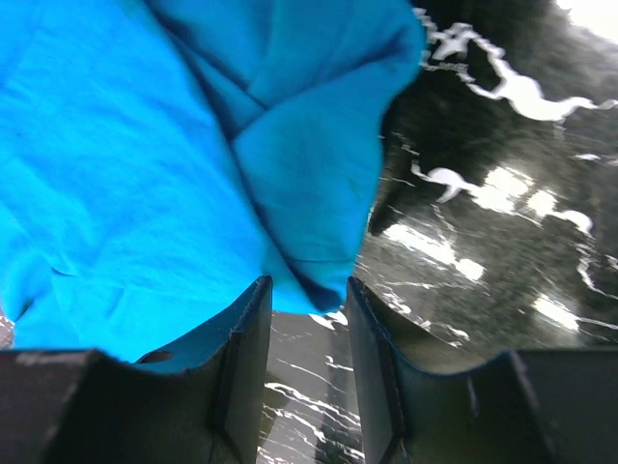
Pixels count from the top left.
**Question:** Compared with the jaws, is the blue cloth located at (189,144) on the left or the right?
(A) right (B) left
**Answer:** (B) left

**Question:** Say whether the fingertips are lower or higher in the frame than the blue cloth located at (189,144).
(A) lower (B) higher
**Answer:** (A) lower

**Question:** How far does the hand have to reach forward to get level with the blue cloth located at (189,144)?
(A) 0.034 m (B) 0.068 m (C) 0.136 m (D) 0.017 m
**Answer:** (A) 0.034 m

